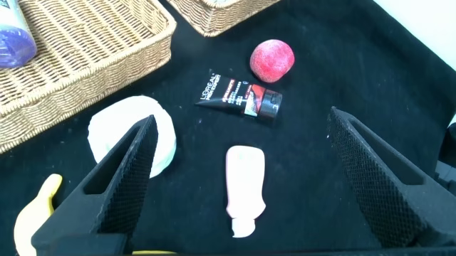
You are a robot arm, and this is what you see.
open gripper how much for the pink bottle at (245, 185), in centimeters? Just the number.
4.7

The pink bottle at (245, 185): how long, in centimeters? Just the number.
11.4

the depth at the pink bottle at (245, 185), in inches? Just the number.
11.7

